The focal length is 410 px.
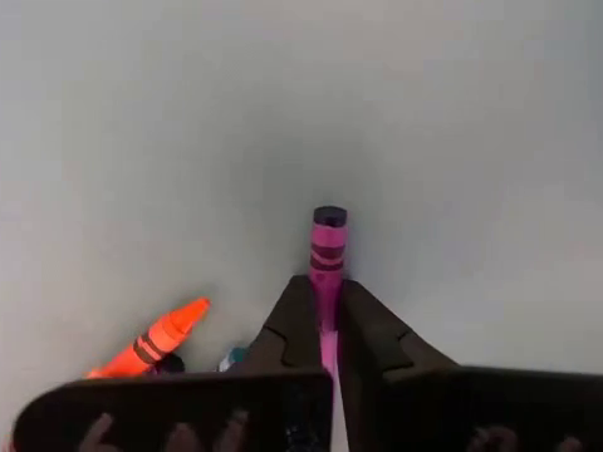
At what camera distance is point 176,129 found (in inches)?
3.71

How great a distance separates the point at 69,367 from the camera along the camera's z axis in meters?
0.11

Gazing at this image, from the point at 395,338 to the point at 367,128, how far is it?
5.2 cm

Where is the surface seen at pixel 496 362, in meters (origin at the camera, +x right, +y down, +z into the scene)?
(0.061, 0.042, 0.128)

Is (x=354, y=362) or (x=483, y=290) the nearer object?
(x=354, y=362)

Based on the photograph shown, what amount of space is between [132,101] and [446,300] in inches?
3.88

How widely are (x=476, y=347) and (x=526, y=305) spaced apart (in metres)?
0.02

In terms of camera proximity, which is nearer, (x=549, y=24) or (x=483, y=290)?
(x=549, y=24)

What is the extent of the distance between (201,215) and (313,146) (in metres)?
0.03

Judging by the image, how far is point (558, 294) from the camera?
0.12 m

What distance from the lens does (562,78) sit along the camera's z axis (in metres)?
0.10

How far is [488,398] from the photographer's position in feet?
0.12

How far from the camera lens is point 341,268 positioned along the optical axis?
0.348 ft

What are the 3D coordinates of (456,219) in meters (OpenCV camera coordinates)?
(0.042, -0.002, 0.111)

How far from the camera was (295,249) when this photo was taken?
0.11 meters

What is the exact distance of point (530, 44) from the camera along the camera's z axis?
9.9 centimetres

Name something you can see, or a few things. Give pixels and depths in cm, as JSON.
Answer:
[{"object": "magenta crayon", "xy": [328, 251], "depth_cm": 10.1}]

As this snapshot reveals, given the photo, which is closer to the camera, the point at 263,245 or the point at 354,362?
the point at 354,362
